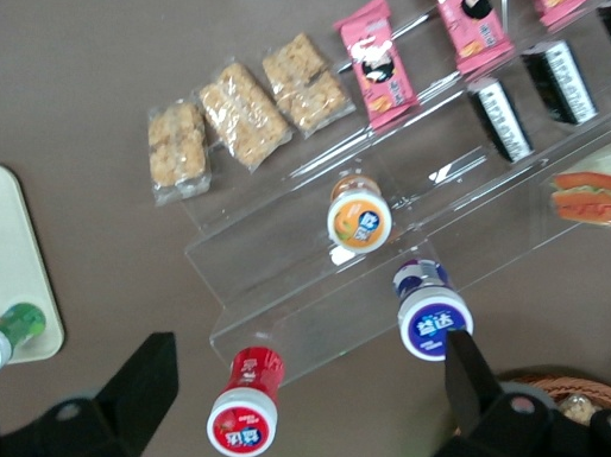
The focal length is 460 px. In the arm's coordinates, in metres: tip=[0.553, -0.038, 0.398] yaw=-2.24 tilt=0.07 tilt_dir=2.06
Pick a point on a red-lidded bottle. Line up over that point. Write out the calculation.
Red-lidded bottle: pixel (244, 417)
Spot straight below the gripper: (346, 157)
Offset right in the image ~ -0.080 m
Offset up in the image ~ -0.173 m
Image right, in the arm's axes = (cos(yaw), sin(yaw)) = (cos(-2.24), sin(-2.24)) = (-0.620, -0.784)
Image up, in the arm's axes = (-sin(yaw), cos(yaw)) = (0.784, -0.620)
Move = offset right * image right + offset up * image up = -0.080 * (-0.620, -0.784) + (-0.173) * (0.784, -0.620) = (-0.086, 0.170) m
Target = tip + move = (0.553, -0.038) + (-0.086, 0.170) = (0.467, 0.132) m
Length of the move = sqrt((-0.086)**2 + 0.170**2) = 0.191 m
Lined up before moving (within 0.02 m)? 0.191 >= 0.02, so no
